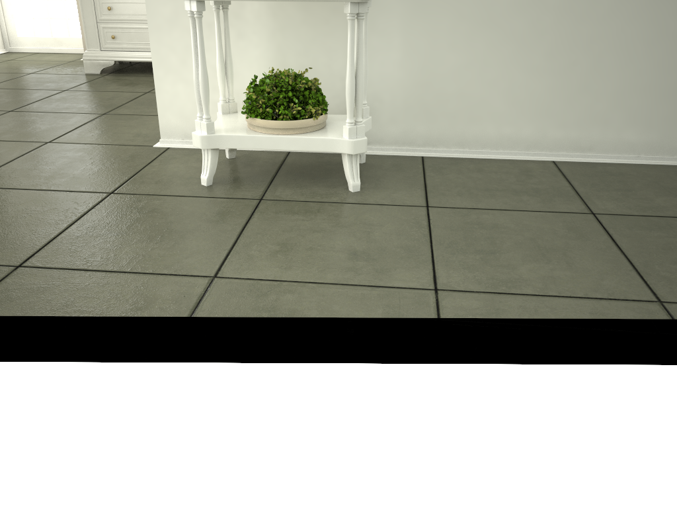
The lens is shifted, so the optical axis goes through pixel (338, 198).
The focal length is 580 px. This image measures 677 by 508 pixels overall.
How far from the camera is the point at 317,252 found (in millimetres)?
1786

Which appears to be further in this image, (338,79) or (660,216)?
(338,79)

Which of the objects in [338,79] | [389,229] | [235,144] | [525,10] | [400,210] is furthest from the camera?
[338,79]

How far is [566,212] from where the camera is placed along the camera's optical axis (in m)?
2.08

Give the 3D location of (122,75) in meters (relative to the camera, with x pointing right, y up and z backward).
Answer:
(-1.69, 0.97, -4.58)

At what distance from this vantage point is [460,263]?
5.65 feet

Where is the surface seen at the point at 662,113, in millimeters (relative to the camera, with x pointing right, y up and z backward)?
(1403, 370, -2530)

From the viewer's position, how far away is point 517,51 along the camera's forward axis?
2496 mm

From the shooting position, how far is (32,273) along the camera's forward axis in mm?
1658

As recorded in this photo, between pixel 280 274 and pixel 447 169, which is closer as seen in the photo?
pixel 280 274

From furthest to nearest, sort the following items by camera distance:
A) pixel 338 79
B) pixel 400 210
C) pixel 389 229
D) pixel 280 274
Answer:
pixel 338 79 → pixel 400 210 → pixel 389 229 → pixel 280 274

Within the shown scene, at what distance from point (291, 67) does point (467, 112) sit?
2.67 ft

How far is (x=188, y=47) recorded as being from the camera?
263cm

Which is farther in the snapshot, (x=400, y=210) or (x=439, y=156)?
(x=439, y=156)

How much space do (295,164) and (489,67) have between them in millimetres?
943

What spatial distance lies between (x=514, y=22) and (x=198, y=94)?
4.38 ft

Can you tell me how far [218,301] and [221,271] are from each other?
164 mm

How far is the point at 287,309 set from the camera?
1492mm

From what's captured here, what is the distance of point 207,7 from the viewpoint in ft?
8.39

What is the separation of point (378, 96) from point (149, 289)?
56.7 inches

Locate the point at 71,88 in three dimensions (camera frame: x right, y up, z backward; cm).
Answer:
(-187, 77, -409)

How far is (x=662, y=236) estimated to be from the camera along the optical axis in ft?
6.24

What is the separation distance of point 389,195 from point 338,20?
835 millimetres
